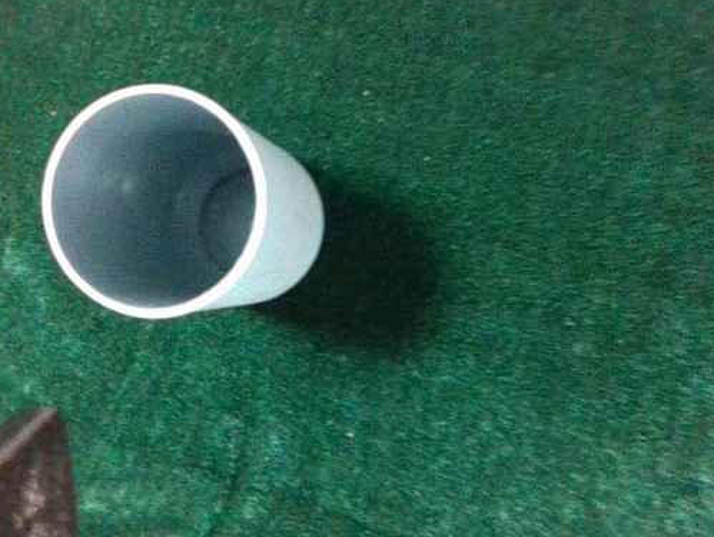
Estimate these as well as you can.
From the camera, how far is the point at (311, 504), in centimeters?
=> Somewhere near 35.6 cm.
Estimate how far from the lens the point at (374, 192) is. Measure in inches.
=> Around 14.0 in.
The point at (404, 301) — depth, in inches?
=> 13.9 in.
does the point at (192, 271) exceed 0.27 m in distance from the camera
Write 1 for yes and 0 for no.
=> 1
